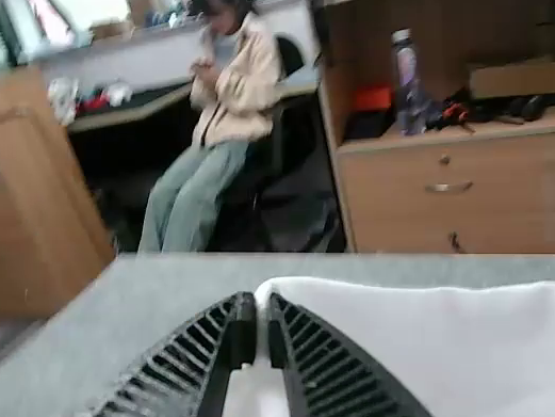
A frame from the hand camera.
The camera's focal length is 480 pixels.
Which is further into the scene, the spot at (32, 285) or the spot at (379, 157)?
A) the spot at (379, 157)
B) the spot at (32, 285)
B
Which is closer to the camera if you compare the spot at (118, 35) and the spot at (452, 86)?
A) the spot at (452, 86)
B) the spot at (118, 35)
A
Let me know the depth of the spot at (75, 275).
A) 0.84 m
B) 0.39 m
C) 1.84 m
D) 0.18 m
C
